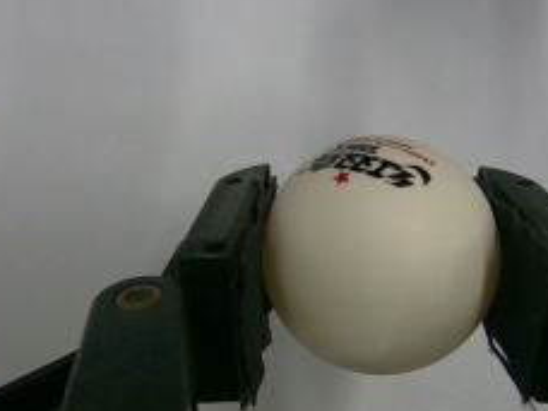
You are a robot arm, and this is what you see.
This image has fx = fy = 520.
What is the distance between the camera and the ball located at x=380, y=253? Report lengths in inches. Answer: 2.5in
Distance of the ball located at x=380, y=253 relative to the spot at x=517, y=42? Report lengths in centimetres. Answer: 12.9cm
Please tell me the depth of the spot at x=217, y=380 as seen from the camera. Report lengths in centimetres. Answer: 7.7cm
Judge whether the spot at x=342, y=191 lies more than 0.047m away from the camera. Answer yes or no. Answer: Yes
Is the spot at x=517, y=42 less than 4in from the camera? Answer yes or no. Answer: No
